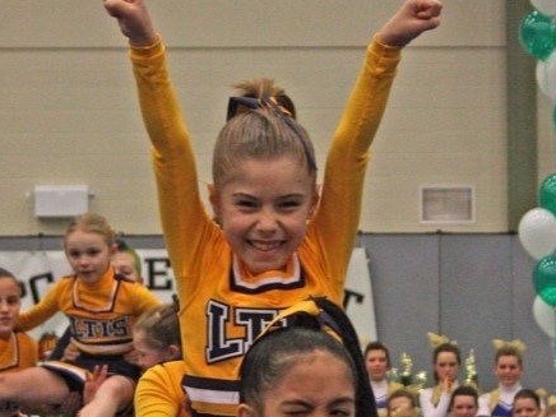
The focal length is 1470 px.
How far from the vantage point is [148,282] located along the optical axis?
13833 millimetres

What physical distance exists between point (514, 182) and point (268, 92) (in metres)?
11.6

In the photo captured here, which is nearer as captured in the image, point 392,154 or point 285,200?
point 285,200

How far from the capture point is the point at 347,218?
132 inches

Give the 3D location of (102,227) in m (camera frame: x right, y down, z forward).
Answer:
(-0.67, 0.07, 5.63)

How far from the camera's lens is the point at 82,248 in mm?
5504

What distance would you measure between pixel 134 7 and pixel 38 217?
11.8 m

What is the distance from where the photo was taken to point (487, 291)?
47.6 ft

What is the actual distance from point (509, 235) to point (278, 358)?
11.9m

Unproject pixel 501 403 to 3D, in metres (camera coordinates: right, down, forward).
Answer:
(1.53, 1.34, 10.03)

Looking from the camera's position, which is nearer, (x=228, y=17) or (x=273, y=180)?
(x=273, y=180)

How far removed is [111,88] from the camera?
1494 cm

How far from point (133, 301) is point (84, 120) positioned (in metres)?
9.51

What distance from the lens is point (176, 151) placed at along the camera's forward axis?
3.29 m

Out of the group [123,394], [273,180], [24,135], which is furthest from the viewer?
[24,135]

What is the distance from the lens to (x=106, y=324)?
18.2ft

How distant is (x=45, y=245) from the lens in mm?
14209

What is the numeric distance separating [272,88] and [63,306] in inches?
92.9

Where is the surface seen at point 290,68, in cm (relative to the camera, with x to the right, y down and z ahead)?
(12, -142, 1498)

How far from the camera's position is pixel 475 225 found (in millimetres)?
14953

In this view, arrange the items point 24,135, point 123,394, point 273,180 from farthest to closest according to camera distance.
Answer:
point 24,135 > point 123,394 > point 273,180

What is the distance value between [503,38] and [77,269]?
32.9 feet

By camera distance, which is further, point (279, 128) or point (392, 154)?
point (392, 154)
